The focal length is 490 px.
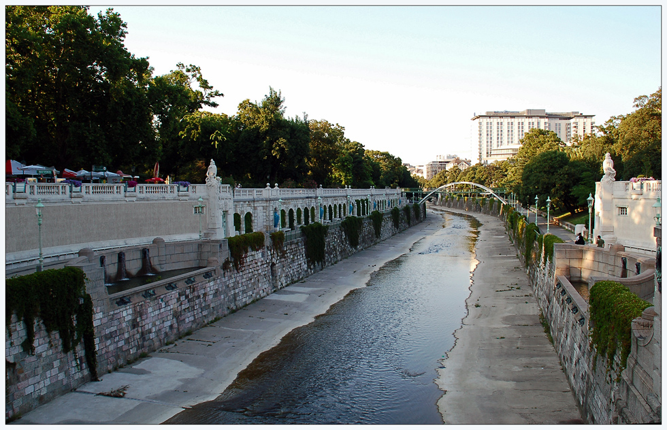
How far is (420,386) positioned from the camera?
2023 centimetres

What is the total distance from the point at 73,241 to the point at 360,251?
36.4 m

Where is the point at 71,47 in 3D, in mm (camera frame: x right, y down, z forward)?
(-18087, -11518, 34062)

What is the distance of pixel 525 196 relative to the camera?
66.8 meters

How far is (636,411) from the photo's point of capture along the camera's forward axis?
11695 mm

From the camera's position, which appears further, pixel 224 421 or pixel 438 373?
pixel 438 373

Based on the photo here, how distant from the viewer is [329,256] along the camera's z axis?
48.0m

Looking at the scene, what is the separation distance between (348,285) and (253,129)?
30.2 m

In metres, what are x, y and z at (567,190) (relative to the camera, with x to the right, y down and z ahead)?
(28.77, -3.06, 60.81)

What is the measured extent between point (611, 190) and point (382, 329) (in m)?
16.5

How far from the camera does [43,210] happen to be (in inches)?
961

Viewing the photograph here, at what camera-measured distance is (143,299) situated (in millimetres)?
22641

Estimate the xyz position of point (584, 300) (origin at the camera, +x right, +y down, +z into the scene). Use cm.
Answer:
(1030, 350, 2023)

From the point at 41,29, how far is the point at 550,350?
3683 cm

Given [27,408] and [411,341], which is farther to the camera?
[411,341]

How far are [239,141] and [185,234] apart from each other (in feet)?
98.2

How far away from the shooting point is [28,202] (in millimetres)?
23500

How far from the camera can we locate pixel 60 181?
30.7 metres

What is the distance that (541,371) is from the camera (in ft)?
68.0

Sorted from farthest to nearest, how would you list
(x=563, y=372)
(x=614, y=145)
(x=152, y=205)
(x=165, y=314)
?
(x=614, y=145) → (x=152, y=205) → (x=165, y=314) → (x=563, y=372)

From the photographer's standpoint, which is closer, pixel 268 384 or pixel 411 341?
pixel 268 384

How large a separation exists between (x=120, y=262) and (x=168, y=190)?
8.19m

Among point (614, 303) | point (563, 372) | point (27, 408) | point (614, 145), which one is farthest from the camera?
point (614, 145)
